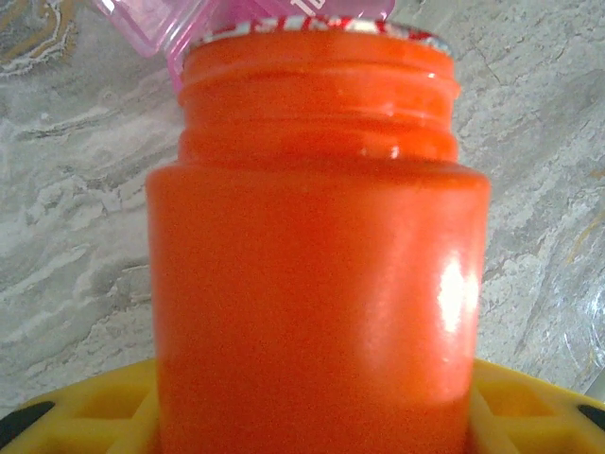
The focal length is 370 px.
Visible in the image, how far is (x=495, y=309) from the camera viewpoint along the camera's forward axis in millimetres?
156

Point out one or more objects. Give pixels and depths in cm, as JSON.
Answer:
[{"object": "small orange bottle", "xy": [317, 265], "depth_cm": 5.0}]

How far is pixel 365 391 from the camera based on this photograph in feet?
0.171

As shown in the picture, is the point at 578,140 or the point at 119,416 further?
the point at 578,140

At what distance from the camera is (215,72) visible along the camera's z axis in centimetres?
5.5

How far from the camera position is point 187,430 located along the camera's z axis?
57 millimetres

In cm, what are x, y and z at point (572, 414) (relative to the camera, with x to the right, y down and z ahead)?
(4.2, 3.0, 5.9)

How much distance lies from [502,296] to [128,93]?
0.519 feet

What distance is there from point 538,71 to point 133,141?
153 mm

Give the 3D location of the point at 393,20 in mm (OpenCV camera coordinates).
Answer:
(30, -71, 126)

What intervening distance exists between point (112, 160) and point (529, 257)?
16.3cm

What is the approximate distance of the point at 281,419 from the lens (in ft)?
0.172

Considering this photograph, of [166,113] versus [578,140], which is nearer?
[166,113]

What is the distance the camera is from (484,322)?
6.11 inches

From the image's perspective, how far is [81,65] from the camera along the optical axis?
0.100 meters

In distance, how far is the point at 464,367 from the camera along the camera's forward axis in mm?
60

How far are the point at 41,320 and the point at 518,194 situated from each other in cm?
17.4

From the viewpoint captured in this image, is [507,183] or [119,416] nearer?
[119,416]
